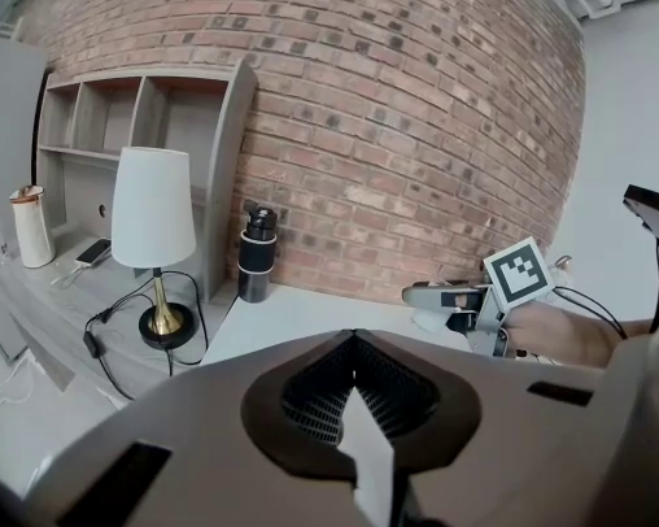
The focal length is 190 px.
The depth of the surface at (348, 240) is 590 millimeters.
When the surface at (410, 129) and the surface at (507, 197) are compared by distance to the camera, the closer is the surface at (410, 129).
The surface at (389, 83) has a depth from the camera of 385 millimeters.
